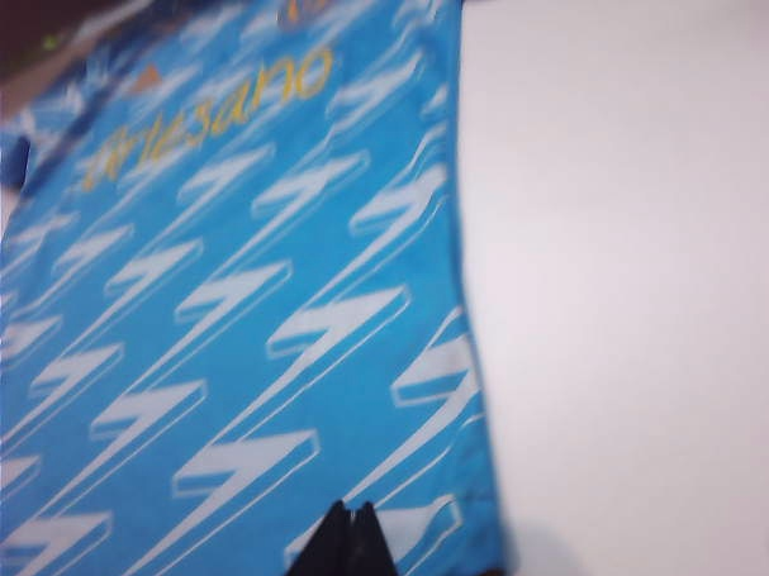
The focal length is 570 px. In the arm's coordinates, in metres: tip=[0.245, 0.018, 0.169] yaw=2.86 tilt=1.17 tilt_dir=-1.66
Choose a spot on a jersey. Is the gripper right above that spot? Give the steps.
Jersey: at (228, 317)
Going straight down, the gripper lands: below the image
Offset right in the image ≈ -0.191 m
Offset up in the image ≈ 0.168 m
Image right, in the arm's axes = (cos(yaw), sin(yaw)) = (cos(2.86), sin(2.86)) = (-0.961, 0.278)
Image up, in the arm's axes = (-sin(yaw), cos(yaw)) = (-0.278, -0.961)
Move = offset right × image right + offset up × image up = -0.191 × (-0.961, 0.278) + 0.168 × (-0.278, -0.961) = (0.137, -0.215) m
New position = tip + move = (0.245, 0.018) + (0.137, -0.215) = (0.382, -0.197) m
Distance to move = √(0.137² + (-0.215)²) = 0.255 m
Lined up (within 0.02 m)? 0.255 ≥ 0.02, so no
